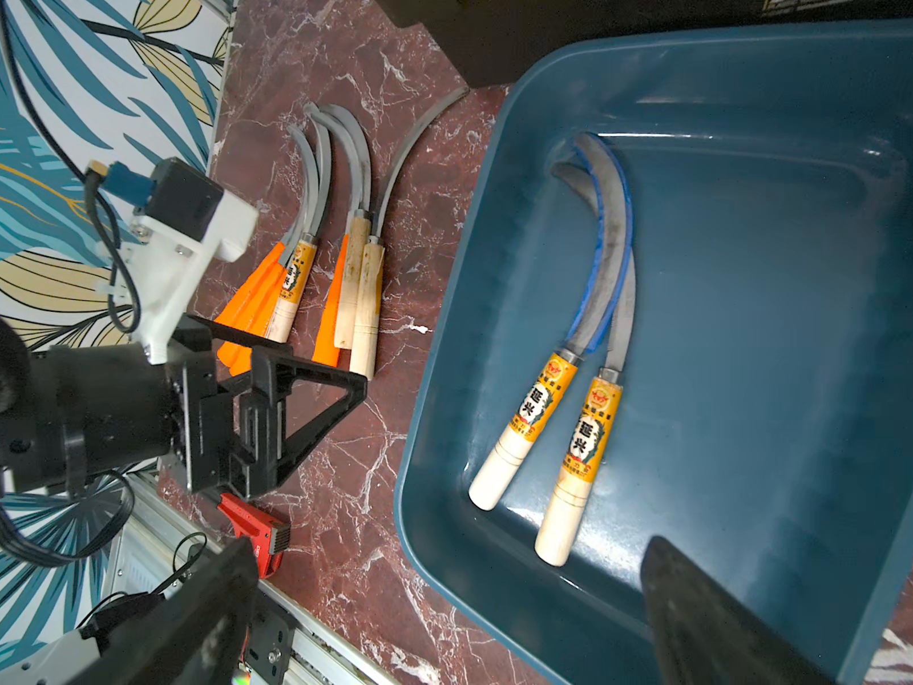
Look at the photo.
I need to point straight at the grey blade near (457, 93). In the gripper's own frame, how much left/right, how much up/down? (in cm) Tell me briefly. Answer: Go 0.8 centimetres to the right and 11.8 centimetres up.
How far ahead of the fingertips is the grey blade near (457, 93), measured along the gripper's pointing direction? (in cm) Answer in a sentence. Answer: The axial distance from the jaws to the grey blade near (457, 93) is 36.8 centimetres.
